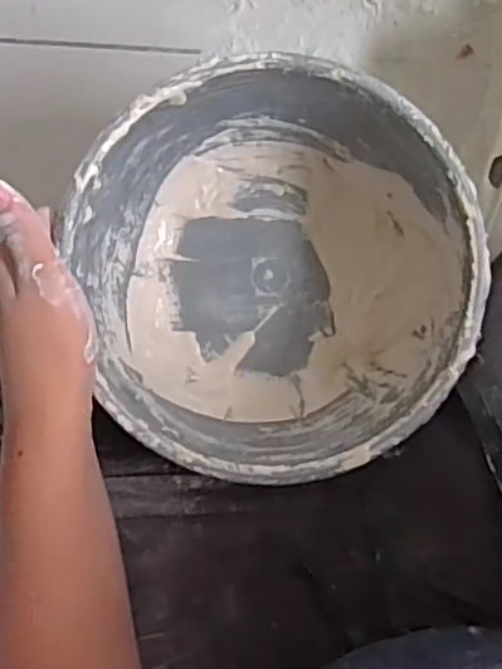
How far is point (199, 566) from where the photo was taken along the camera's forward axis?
0.44m

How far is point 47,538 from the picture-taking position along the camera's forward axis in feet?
1.23

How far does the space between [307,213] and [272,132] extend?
0.204ft

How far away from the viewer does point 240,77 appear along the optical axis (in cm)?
41.5

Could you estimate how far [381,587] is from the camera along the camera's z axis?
16.57 inches

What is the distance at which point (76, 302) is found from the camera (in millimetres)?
381

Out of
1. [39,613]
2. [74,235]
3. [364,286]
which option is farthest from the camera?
[364,286]

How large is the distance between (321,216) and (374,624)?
25.8 centimetres

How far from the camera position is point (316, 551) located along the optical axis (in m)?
0.43

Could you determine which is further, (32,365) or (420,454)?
(420,454)

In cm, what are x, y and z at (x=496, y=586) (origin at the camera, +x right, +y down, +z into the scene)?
(12.6, 12.8, 39.2)

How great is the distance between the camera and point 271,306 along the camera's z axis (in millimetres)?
516

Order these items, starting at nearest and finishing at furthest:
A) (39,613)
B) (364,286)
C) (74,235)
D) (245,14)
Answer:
(39,613)
(74,235)
(364,286)
(245,14)

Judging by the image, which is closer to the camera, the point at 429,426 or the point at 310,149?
the point at 429,426

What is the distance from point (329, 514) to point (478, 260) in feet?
0.55

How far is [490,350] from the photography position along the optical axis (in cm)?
43.3

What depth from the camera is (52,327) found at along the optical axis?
37.5cm

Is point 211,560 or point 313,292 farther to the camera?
point 313,292

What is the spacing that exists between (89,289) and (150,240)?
8.0 cm

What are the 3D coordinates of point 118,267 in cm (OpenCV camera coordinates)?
(-8.7, -4.5, 48.6)

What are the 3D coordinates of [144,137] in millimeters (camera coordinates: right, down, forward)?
(-65, -120, 435)

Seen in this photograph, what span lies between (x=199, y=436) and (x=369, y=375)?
126 mm

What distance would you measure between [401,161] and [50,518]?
0.945 ft
